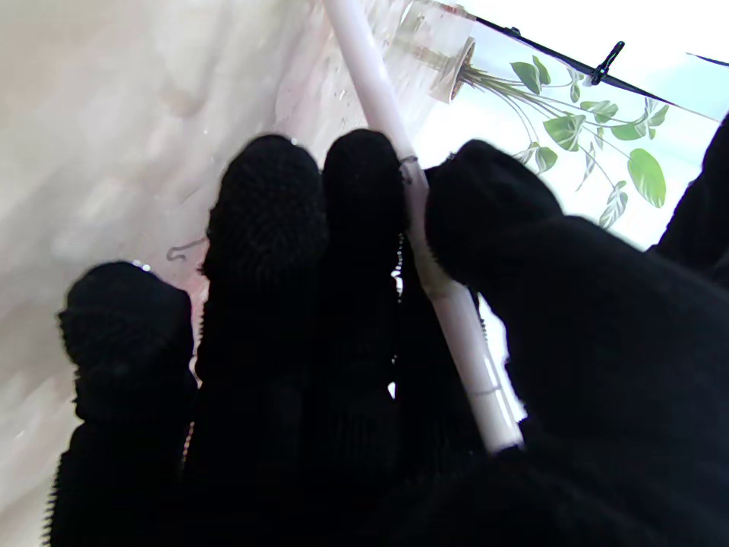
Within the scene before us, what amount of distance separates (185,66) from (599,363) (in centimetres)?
11.2

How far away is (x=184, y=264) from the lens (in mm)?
158

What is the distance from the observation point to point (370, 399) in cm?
9.8

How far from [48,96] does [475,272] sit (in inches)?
3.36

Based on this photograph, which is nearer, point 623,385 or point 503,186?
point 623,385

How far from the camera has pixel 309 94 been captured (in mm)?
191

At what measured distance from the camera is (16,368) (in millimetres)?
100

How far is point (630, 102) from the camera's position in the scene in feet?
3.104

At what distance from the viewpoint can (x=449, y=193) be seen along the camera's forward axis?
84 millimetres

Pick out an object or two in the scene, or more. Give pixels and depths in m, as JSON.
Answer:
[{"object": "white makeup brush", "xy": [452, 303], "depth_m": 0.104}]

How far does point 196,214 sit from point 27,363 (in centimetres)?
6.9

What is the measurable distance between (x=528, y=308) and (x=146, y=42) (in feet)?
0.315

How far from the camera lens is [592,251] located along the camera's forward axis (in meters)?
0.063

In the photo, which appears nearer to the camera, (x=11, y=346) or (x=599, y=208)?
(x=11, y=346)

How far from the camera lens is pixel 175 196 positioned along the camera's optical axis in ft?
0.425

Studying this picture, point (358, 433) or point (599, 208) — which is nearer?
point (358, 433)

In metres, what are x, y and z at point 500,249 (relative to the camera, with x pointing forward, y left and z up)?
(0.071, -0.023, 0.004)

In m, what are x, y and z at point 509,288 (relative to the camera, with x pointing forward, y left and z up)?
(0.069, -0.024, -0.002)
